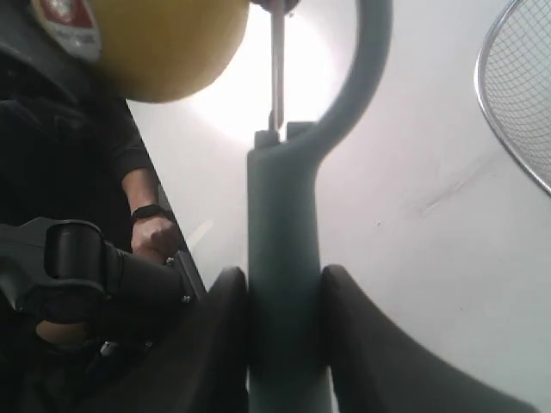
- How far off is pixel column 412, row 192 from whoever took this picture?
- Pixel column 412, row 192 lies at roughly 359 mm from the camera.
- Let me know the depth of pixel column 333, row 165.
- In this image, the depth of pixel column 333, row 165 is roughly 432 mm.
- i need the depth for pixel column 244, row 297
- Looking through the camera, pixel column 244, row 297 is about 105 mm away.
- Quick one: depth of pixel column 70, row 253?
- The distance from the camera to pixel column 70, row 253 is 400 mm.
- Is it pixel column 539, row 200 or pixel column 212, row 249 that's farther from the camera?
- Of pixel column 539, row 200 and pixel column 212, row 249, the one sitting further away is pixel column 212, row 249.
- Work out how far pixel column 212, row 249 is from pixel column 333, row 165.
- The 3D distance between pixel column 212, row 249 and pixel column 333, row 165 comes to 175 mm.
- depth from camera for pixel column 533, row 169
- Pixel column 533, row 169 sits 246 mm from the camera.
